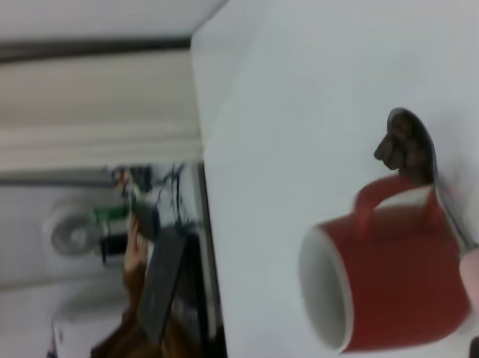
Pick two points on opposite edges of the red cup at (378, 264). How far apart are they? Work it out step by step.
Physical size ~ 9.7 cm
Edges: (363, 188), (395, 347)
Size in pixels = sqrt((395 - 363)**2 + (347 - 188)**2) = 162 px
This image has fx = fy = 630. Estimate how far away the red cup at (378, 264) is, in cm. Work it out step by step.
Depth = focal length * physical size / size in pixels = 630 * 9.7 / 162 = 37.7 cm
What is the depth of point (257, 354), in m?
0.846
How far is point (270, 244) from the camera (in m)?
0.735
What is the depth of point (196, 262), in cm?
140.0
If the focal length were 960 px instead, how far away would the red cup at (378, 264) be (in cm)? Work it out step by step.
Depth = focal length * physical size / size in pixels = 960 * 9.7 / 162 = 57.5 cm
